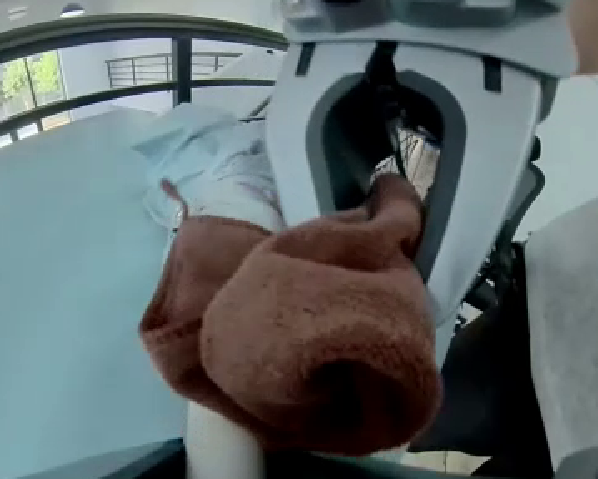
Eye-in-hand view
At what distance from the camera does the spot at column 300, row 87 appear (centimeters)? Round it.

Roughly 12 cm.

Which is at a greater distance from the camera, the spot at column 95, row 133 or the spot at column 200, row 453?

The spot at column 95, row 133.

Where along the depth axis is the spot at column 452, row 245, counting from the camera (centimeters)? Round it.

Roughly 10 cm.

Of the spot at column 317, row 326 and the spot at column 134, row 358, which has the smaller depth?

The spot at column 317, row 326.

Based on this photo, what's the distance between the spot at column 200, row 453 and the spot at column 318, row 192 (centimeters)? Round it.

Roughly 12 cm.

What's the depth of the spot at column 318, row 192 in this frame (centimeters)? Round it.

Roughly 12 cm.

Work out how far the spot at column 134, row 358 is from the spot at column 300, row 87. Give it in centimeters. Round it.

Roughly 16 cm.

